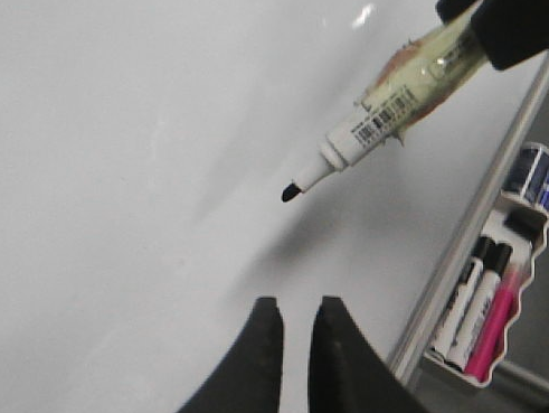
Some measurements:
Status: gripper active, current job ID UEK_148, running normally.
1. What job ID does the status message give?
UEK_148
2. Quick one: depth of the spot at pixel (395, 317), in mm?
Approx. 299 mm.
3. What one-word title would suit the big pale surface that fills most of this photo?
Whiteboard
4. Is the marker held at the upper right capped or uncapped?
Uncapped
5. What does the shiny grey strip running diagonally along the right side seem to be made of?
Metal
